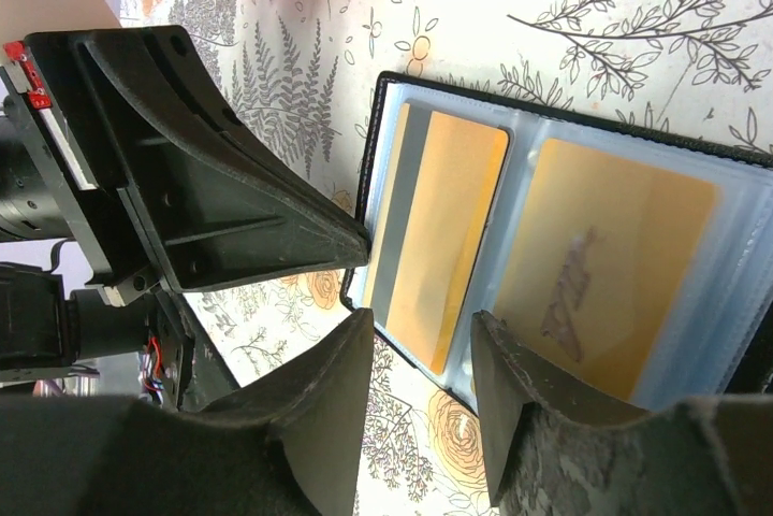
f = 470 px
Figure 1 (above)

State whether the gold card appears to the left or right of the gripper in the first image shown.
right
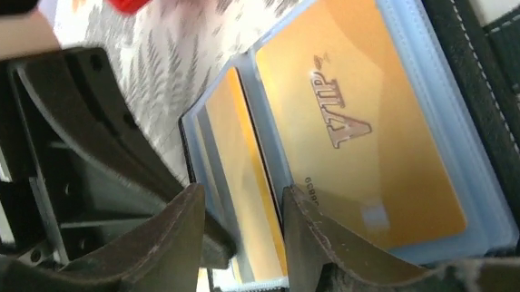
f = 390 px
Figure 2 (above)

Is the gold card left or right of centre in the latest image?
right
